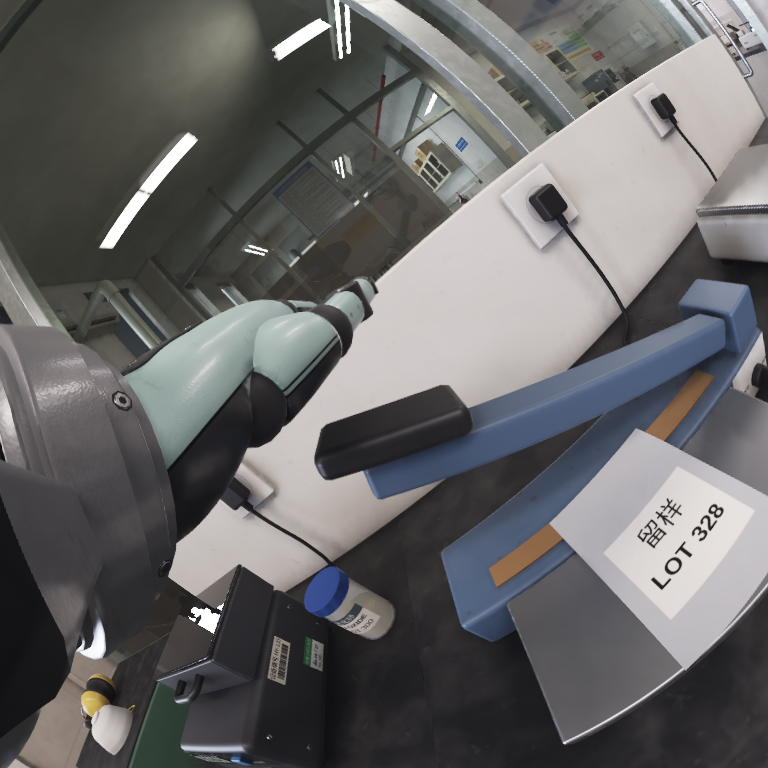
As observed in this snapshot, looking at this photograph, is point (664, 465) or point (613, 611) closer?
point (613, 611)

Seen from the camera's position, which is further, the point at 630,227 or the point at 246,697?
the point at 630,227

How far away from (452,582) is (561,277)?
14.97 inches

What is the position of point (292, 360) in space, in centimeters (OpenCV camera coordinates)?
(-2.6, -0.7, 9.5)

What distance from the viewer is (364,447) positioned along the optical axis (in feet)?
0.516

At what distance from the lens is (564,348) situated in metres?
0.424

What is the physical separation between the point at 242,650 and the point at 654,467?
391 mm

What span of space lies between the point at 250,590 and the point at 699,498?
0.422 m

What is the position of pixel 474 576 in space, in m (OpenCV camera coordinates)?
(0.071, 0.151, 0.235)

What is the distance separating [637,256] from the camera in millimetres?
390

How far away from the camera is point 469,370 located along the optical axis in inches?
16.71

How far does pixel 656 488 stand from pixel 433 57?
0.670 meters

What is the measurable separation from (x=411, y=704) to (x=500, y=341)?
416 millimetres

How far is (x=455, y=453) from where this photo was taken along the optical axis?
16.8cm

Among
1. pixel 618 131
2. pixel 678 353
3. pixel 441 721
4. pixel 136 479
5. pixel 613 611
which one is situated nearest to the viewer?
pixel 136 479

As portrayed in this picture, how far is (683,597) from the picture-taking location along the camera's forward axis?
0.350 feet

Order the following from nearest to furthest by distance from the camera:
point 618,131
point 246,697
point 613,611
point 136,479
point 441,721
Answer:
1. point 136,479
2. point 613,611
3. point 441,721
4. point 246,697
5. point 618,131

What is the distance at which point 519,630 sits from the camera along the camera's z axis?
0.171 m

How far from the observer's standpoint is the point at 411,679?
0.242m

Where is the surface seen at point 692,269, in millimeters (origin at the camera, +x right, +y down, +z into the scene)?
(442, -164, 334)

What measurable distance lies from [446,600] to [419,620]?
0.123 feet

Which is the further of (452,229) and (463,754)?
(452,229)

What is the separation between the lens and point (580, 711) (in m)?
0.099
